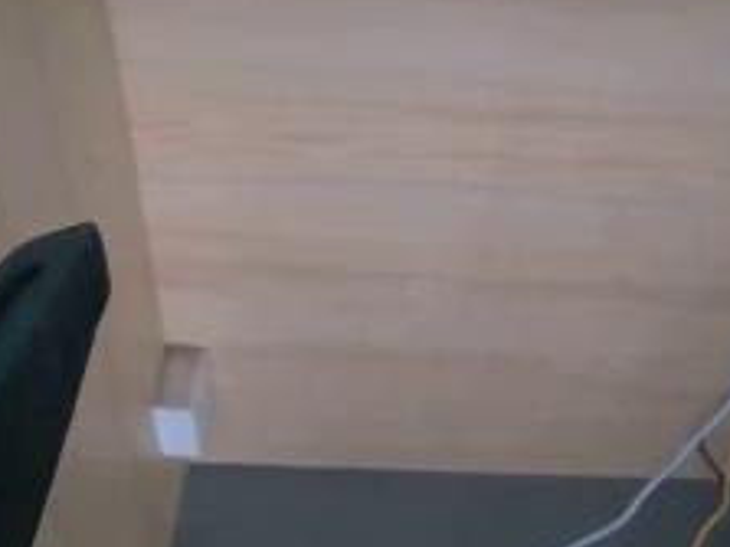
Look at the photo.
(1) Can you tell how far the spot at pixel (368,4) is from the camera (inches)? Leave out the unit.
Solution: 33.2
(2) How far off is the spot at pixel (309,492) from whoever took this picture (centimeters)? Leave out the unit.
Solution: 122.0
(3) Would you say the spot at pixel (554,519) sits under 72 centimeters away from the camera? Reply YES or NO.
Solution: NO
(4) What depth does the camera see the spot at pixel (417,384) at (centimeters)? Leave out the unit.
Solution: 115.9
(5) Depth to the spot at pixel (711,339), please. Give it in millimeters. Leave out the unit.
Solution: 1091
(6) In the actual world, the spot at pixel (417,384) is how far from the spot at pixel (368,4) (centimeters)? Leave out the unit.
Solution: 45.9
